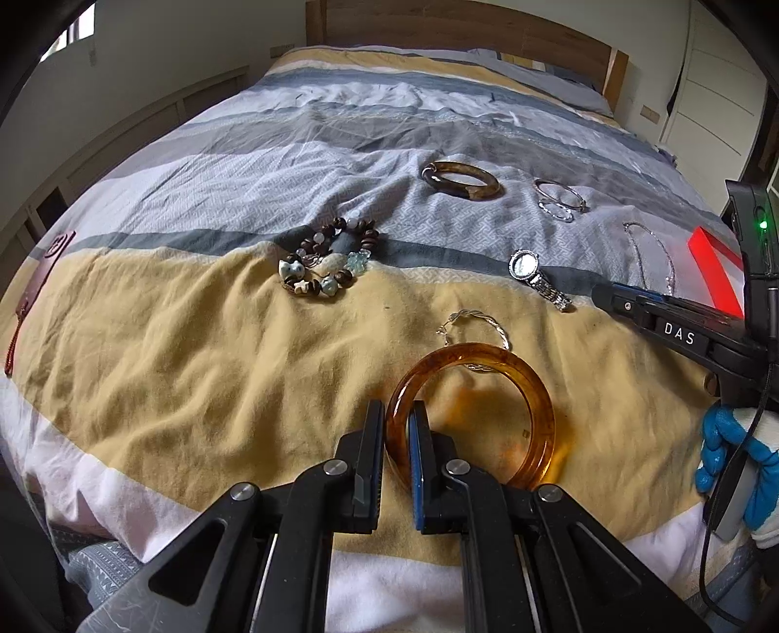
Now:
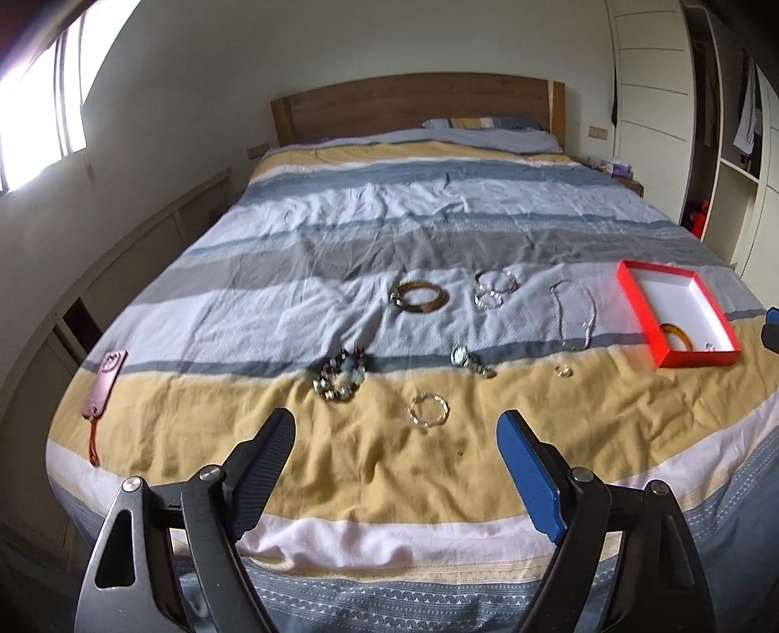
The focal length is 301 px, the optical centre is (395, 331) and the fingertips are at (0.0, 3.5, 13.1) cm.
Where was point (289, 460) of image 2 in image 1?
[206, 397]
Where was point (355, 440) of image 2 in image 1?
[333, 376]
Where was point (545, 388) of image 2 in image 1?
[639, 348]
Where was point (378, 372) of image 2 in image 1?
[392, 263]
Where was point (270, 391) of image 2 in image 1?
[208, 273]
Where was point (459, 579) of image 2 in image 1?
out of view
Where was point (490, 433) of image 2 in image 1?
[576, 403]
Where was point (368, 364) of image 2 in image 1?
[376, 249]
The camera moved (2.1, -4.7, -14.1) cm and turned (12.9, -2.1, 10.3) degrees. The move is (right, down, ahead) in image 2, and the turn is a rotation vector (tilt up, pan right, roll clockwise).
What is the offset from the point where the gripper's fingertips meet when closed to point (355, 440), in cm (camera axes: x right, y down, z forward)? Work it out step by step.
Match in image 1: (333, 376)
Lens distortion: too large to triangulate
Depth ≈ 27.3 cm
Right of the camera ≈ -3.9 cm
Down from the camera ≈ 10.4 cm
Offset = (right, down, depth) - fingertips = (-3.9, 10.4, 27.3) - (0.0, 3.5, 13.1) = (-3.9, 6.9, 14.2) cm
Between the fingers? no
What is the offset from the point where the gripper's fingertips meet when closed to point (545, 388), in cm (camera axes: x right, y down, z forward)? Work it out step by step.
Match in image 1: (639, 348)
Lens distortion: too large to triangulate
Depth ≈ 29.2 cm
Right of the camera ≈ 16.1 cm
Down from the camera ≈ 6.1 cm
Offset = (right, down, depth) - fingertips = (16.1, 6.1, 29.2) - (0.0, 3.5, 13.1) = (16.1, 2.6, 16.1) cm
Between the fingers? no
